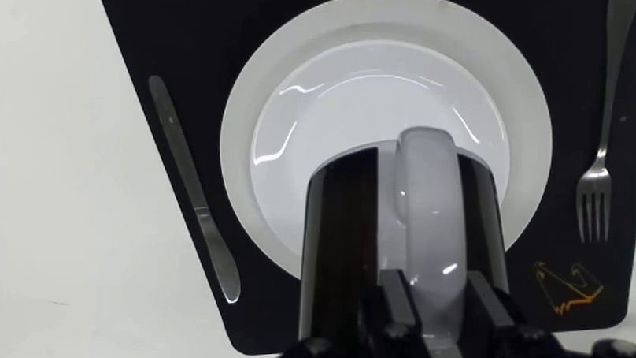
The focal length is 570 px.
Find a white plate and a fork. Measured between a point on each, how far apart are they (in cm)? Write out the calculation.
White plate: at (406, 31), depth ≈ 38.1 cm
Fork: at (595, 181), depth ≈ 44.7 cm
Gap in the image plane ≈ 18.1 cm
Depth gap = 44.7 - 38.1 = 6.6 cm
Total distance = √(gap in the image plane² + depth gap²) = √(18.1² + 6.6²) = 19.3 cm
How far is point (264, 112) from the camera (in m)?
0.410
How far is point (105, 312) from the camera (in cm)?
56.4
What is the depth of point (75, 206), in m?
0.496
